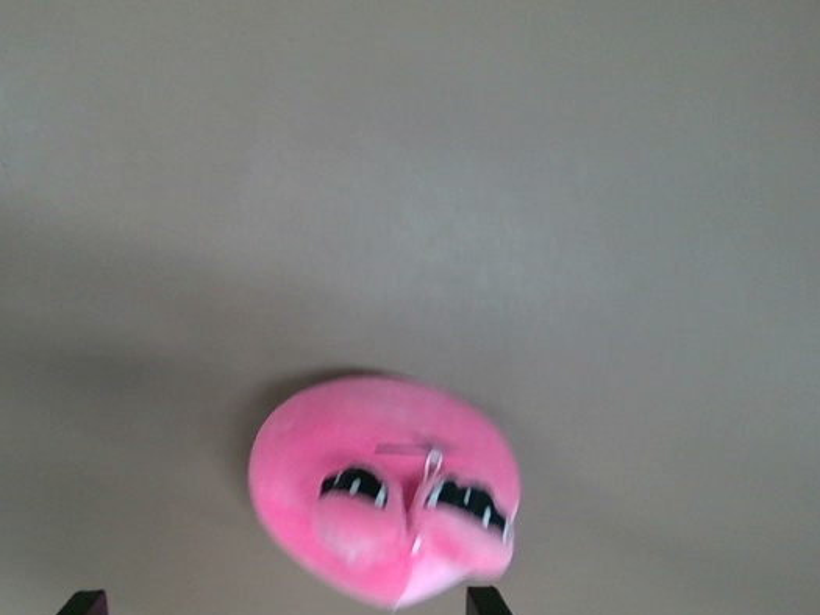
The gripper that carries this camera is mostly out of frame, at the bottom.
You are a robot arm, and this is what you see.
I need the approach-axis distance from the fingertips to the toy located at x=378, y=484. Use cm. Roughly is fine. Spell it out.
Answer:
Fourteen centimetres
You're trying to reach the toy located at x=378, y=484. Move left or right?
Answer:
Right
